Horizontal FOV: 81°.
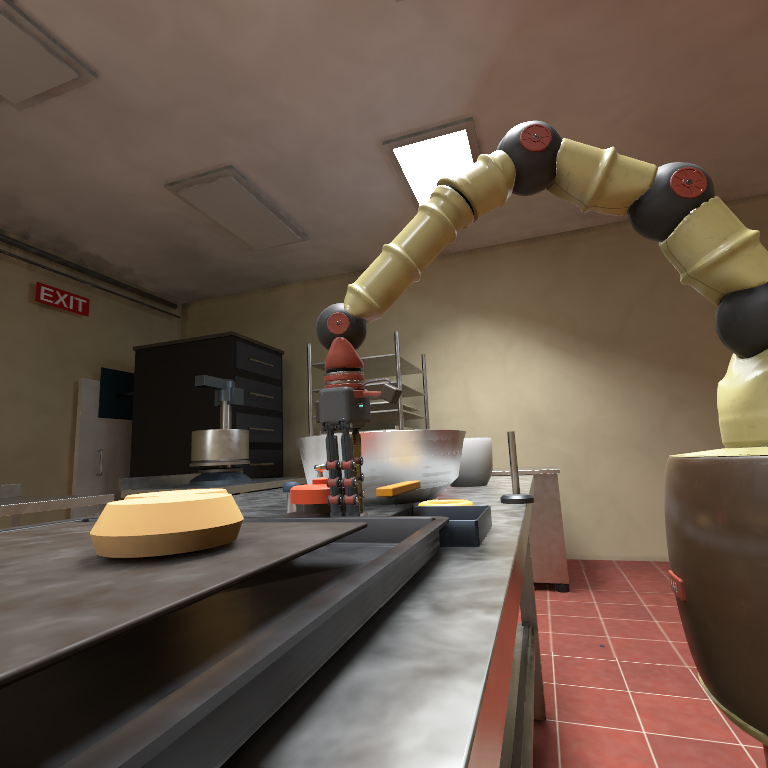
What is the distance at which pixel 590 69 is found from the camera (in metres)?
2.726

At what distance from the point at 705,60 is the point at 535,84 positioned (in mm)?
991

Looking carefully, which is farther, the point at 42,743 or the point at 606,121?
the point at 606,121

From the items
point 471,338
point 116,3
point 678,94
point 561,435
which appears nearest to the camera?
point 116,3

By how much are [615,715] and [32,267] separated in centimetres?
566.1

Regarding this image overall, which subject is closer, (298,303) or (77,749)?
(77,749)

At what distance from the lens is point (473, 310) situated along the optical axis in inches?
194.41

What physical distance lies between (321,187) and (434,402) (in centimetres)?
243.9

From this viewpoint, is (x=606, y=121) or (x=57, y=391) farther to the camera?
(x=57, y=391)

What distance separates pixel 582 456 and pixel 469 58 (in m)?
3.459

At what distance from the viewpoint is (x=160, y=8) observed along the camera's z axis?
7.366 feet

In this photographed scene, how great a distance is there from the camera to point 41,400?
14.361 feet

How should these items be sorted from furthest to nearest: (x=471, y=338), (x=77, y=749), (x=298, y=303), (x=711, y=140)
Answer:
(x=298, y=303)
(x=471, y=338)
(x=711, y=140)
(x=77, y=749)

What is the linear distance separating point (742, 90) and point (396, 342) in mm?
2878

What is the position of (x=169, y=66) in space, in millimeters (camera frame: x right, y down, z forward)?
(-1227, -1817, 2572)

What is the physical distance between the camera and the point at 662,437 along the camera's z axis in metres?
4.188

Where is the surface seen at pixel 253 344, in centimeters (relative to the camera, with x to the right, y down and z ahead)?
(-138.6, -42.0, 477.4)

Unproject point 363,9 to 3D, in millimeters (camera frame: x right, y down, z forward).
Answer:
(-105, -1915, 2298)

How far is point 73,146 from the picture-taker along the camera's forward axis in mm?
3167

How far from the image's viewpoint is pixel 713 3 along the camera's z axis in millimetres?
2352

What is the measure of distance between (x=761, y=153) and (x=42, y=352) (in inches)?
260.80

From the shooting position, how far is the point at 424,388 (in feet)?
15.400

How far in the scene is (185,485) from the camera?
11.163 feet
